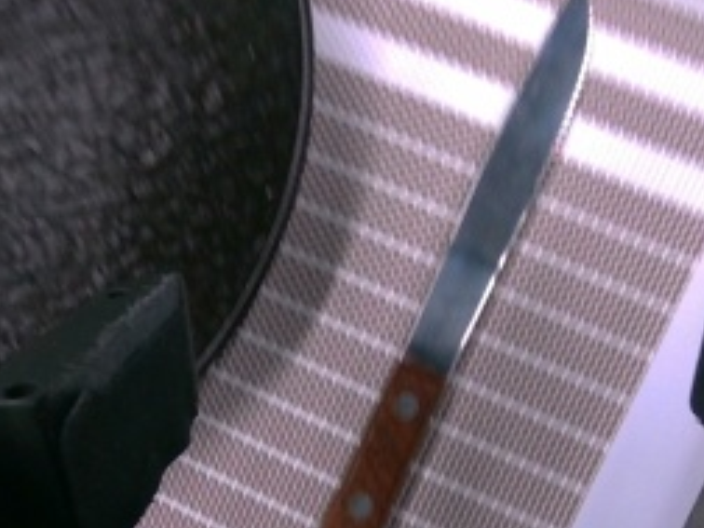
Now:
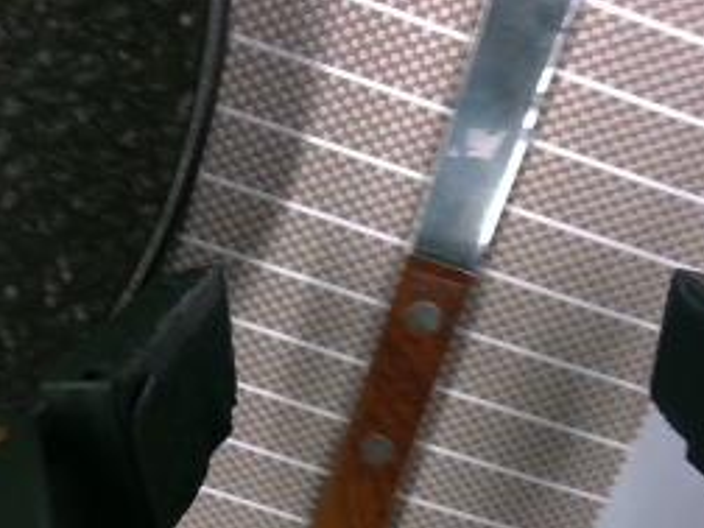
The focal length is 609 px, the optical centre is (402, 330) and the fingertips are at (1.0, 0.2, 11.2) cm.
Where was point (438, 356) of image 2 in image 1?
[414, 439]
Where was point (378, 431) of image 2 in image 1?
[362, 491]
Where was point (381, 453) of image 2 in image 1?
[363, 510]
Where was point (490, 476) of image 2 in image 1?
out of view
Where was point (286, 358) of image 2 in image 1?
[296, 438]
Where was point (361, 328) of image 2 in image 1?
[359, 415]
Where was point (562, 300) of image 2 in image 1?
[519, 412]
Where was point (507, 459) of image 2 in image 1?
out of view
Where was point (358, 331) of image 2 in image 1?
[357, 417]
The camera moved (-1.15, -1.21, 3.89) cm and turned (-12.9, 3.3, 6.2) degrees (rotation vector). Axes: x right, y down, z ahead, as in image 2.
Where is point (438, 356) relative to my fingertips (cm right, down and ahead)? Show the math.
Match in image 1: (414, 439)
Lens distortion: small
Corrected for the turn = (414, 439) rotated by (12.9, -3.3, -6.2) degrees = (383, 301)
Shift in x = 383 - 438 = -55 px
Pixels from centre = 383 - 402 = -19 px
Depth = (focal length * move right - pixels from centre * move ahead) / shift = (609 * (-1.15) - (-19) * 3.89) / (-55) = (-700.35 - (-73.91)) / (-55) = -626.44 / (-55) = 11.4 cm
Right of the camera = (x - centre x) * depth / focal length = (438 - 402) * 11.4 / 609 = 0.7 cm
Down from the camera = (y - centre y) * depth / focal length = (356 - 330) * 11.4 / 609 = 0.5 cm
Offset = (right, down, depth) - fingertips = (0.7, 0.5, 11.4) - (1.0, 0.2, 11.2) = (-0.3, 0.3, 0.2) cm
If I closed now, would that point be between the fingertips? yes
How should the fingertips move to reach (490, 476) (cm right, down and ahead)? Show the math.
Match in image 1: out of view, so can't triangulate
Estimated depth ≈ 13.1 cm
Right of the camera = (x - centre x) * depth / focal length = (490 - 402) * 13.1 / 609 = 1.9 cm
Down from the camera = (y - centre y) * depth / focal length = (476 - 330) * 13.1 / 609 = 3.1 cm
Offset = (right, down, depth) - fingertips = (1.9, 3.1, 13.1) - (1.0, 0.2, 11.2) = (0.9, 2.9, 1.9) cm
If I closed now, would that point be between the fingertips? no
